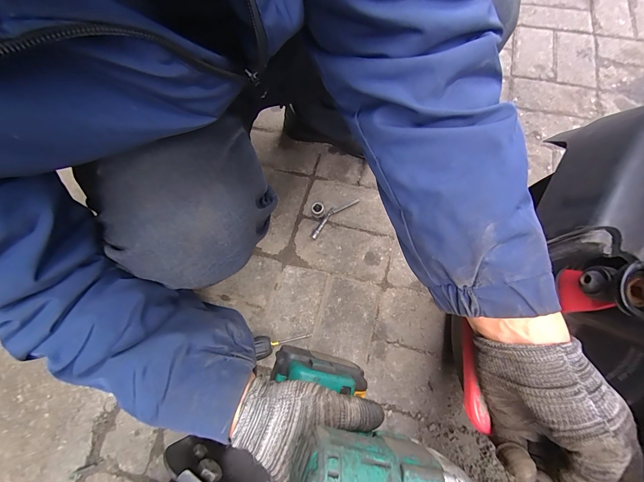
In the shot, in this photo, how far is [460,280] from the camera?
209 mm

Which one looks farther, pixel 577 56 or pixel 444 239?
pixel 577 56

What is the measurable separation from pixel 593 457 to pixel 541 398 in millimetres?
36

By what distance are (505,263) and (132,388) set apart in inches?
11.36

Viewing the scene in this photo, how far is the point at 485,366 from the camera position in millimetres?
226

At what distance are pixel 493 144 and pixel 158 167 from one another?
24.2 centimetres

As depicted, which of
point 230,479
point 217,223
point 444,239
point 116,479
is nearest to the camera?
point 444,239

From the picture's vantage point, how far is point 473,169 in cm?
19.6

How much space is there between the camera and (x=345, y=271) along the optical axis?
571 millimetres

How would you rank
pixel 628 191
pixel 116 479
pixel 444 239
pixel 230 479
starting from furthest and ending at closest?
pixel 116 479
pixel 230 479
pixel 628 191
pixel 444 239

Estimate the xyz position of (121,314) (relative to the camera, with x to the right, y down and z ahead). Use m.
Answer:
(-0.161, 0.059, 0.237)

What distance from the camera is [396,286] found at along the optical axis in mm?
557

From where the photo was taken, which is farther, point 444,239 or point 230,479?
point 230,479

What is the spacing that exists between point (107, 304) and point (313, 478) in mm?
200

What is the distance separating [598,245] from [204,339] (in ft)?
1.120

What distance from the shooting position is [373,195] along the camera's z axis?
2.065ft

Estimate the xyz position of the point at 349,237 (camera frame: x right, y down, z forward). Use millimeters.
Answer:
(55, -7, 594)

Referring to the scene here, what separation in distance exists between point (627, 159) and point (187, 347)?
406 millimetres

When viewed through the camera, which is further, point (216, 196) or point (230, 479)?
point (230, 479)

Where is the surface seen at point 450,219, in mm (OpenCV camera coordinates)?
(88, -15, 202)

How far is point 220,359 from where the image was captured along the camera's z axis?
0.240 m

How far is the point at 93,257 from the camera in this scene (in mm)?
249

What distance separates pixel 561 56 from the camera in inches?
29.76
